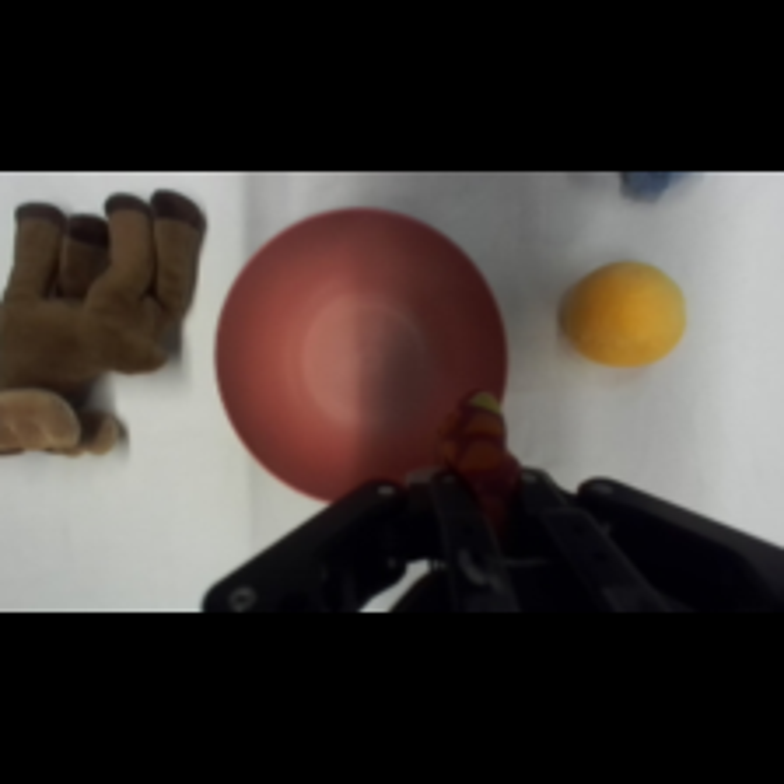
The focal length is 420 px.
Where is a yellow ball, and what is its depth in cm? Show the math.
Pixel: (621, 313)
Edges: (623, 264), (623, 365)
Span in the image = 365 - 264 = 101 px
Real span ≈ 6.0 cm
Depth = focal length · real span / span in the image = 420 · 6.0 / 101 = 25.0 cm
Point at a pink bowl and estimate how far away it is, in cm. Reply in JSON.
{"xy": [351, 351], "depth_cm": 30.6}
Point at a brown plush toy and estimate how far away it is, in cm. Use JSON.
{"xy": [89, 323], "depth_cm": 26.8}
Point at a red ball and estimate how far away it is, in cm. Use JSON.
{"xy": [477, 435], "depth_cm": 12.8}
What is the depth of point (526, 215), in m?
0.297
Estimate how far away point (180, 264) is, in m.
0.293
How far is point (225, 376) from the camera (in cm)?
26.1
